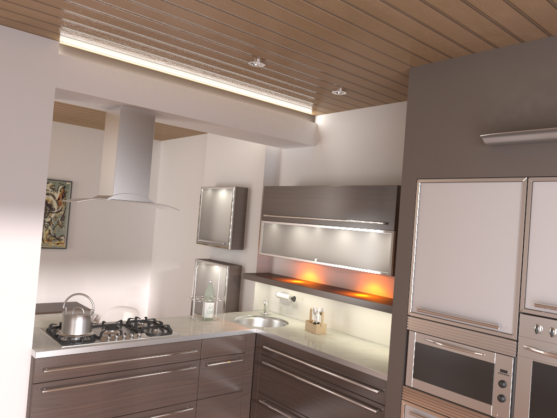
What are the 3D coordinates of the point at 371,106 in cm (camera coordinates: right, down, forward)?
(72, -80, 377)

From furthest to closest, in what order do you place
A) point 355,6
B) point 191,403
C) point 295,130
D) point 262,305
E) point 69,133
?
1. point 69,133
2. point 262,305
3. point 295,130
4. point 191,403
5. point 355,6

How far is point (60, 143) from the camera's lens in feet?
18.5

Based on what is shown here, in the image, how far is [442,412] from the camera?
250 cm

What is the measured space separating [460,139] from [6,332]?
2.70 metres

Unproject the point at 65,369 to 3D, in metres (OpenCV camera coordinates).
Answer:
(-1.24, 0.93, 2.80)

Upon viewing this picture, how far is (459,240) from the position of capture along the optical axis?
250 cm

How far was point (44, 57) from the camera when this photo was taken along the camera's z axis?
2781mm

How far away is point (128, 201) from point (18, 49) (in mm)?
1093

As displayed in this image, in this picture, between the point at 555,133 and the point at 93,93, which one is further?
the point at 93,93

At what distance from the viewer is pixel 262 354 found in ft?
12.1

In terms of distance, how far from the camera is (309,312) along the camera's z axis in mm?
4117

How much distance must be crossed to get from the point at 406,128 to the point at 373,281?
4.31 ft

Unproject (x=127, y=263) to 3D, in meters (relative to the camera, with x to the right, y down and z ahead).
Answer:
(-1.95, 0.70, 6.20)

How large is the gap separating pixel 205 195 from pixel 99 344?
7.25 feet

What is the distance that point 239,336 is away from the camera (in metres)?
3.65

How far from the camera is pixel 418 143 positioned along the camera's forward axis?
273cm

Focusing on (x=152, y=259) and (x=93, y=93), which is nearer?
(x=93, y=93)

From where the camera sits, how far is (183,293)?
5742 mm

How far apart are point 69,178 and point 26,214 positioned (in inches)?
125

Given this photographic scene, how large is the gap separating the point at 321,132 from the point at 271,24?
6.21 ft

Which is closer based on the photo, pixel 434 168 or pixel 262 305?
pixel 434 168

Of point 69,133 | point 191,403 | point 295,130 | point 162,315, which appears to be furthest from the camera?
point 162,315
